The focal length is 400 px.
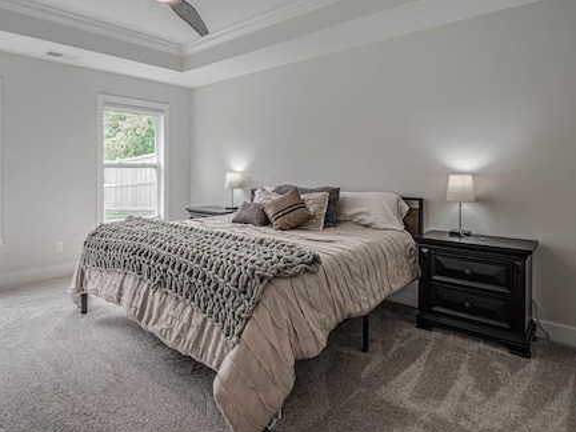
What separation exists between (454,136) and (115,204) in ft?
13.0

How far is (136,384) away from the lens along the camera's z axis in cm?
228

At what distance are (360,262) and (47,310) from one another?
2687 mm

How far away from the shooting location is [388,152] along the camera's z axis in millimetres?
3987

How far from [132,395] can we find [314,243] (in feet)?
5.06

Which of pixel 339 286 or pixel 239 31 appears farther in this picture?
pixel 239 31

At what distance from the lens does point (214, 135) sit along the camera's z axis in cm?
543

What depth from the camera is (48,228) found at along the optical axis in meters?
4.23

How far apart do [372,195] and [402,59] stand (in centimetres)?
128

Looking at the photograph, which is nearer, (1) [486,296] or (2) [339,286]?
(2) [339,286]

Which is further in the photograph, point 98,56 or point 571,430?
point 98,56

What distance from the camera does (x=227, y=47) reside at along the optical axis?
4.26 meters

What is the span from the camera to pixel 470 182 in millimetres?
3301

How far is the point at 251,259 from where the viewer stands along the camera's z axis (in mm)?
2175

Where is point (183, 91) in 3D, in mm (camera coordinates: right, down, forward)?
(-1534, -1816, 5587)

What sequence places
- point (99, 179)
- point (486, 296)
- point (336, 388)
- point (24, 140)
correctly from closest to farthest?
1. point (336, 388)
2. point (486, 296)
3. point (24, 140)
4. point (99, 179)

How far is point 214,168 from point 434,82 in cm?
298

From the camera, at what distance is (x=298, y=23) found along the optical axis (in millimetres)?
3668

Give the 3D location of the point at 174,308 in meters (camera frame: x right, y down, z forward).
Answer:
(-0.69, 0.55, 2.35)

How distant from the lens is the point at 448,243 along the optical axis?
3155 mm

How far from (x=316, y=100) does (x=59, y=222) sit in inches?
127

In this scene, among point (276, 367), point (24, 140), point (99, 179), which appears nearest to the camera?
point (276, 367)

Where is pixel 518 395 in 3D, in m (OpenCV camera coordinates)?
(1.25, 0.98, 2.46)
